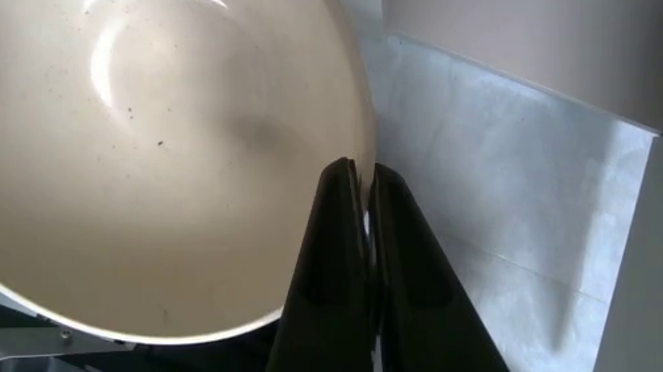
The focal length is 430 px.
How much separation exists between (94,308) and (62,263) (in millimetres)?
24

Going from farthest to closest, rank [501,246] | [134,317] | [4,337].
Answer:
[501,246] → [4,337] → [134,317]

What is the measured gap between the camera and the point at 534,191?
681 millimetres

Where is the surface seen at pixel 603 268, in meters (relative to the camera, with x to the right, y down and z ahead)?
(0.425, 0.130, 0.670)

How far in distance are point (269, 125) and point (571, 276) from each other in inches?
26.25

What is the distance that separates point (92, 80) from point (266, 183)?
8.6 centimetres

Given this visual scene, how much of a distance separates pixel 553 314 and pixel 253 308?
26.44 inches

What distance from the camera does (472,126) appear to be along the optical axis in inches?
27.17

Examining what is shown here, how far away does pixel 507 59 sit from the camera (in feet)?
1.786

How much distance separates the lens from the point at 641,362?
1.586ft

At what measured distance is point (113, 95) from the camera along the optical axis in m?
0.184

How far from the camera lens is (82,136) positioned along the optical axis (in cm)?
18.2

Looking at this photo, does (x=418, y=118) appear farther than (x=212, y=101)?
Yes

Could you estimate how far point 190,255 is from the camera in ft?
0.590

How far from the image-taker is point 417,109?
70.1cm

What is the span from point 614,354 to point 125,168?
0.606 m

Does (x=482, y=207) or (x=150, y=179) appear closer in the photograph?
(x=150, y=179)

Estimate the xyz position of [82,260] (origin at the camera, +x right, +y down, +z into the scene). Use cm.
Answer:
(-10.0, 3.0, 17.1)

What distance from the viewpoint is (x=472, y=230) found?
2.287 feet

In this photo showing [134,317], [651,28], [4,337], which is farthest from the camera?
[651,28]

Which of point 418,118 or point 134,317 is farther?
point 418,118

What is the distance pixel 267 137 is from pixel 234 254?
0.050m

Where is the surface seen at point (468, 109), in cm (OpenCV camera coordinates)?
(22.0, -12.2, 69.0)
